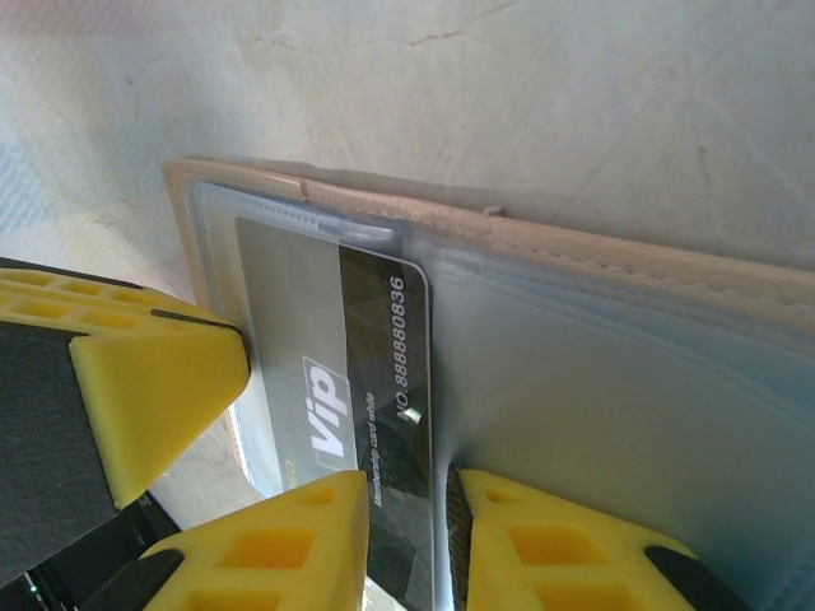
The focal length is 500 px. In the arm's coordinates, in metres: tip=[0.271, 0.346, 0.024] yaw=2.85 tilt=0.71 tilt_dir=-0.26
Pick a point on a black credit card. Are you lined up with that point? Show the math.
Black credit card: at (382, 344)
Going straight down, the gripper lands at: (425, 481)
Error right in the picture: about -0.011 m
Error up in the picture: about 0.027 m
Picture right, in the arm's axes = (cos(yaw), sin(yaw)) = (cos(2.85), sin(2.85)) = (-0.958, 0.287)
Picture up, in the arm's axes = (-sin(yaw), cos(yaw)) = (-0.287, -0.958)
Move = error right * picture right + error up * picture up = -0.011 * (-0.958, 0.287) + 0.027 * (-0.287, -0.958) = (0.003, -0.029) m
Goal = tip + move = (0.271, 0.346) + (0.003, -0.029) = (0.274, 0.317) m
Length of the move = sqrt(0.003^2 + (-0.029)^2) = 0.029 m
Lined up (within 0.02 m)? 0.029 >= 0.02, so no
